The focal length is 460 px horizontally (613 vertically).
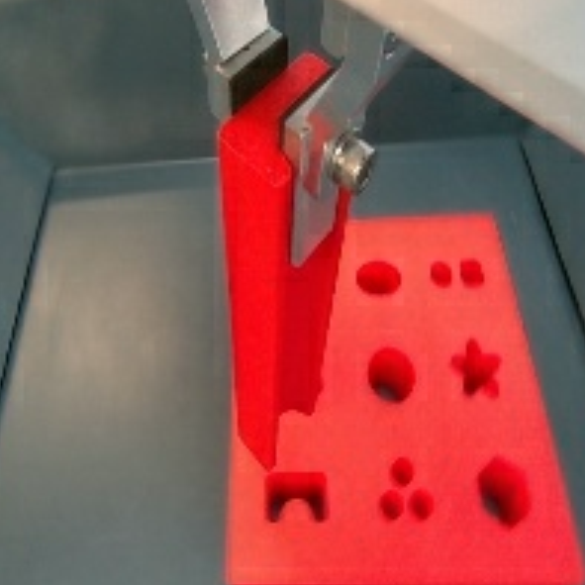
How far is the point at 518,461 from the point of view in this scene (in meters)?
0.334

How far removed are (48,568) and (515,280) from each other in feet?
1.478

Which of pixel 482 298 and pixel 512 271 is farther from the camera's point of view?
pixel 512 271

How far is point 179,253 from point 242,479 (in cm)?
21.1

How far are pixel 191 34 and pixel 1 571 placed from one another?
1.295ft

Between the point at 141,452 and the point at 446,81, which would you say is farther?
the point at 446,81

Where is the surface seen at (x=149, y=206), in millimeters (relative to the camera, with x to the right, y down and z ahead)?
(-157, -71, 499)

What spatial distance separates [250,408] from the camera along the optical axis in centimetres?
20.3

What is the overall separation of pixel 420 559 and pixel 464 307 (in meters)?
0.157

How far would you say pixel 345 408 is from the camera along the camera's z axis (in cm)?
34.9

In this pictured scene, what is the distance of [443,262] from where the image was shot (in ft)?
1.331

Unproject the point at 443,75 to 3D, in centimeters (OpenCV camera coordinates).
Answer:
(15.5, -16.8, 49.4)

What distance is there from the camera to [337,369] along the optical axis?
0.362 meters

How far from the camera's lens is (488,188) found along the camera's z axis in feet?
1.662

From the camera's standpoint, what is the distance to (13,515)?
35.8 centimetres

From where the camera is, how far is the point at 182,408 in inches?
15.76

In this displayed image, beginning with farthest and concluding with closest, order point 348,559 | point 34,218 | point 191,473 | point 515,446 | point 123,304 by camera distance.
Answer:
point 34,218, point 123,304, point 191,473, point 515,446, point 348,559

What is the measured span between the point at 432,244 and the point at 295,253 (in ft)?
0.968

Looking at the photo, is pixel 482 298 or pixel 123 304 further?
pixel 123 304

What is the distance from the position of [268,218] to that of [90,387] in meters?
0.337

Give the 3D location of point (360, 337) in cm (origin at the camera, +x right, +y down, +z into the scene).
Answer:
(5.4, 2.7, 37.5)

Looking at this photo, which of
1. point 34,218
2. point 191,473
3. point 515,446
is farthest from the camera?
point 34,218

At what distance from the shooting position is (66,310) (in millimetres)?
442
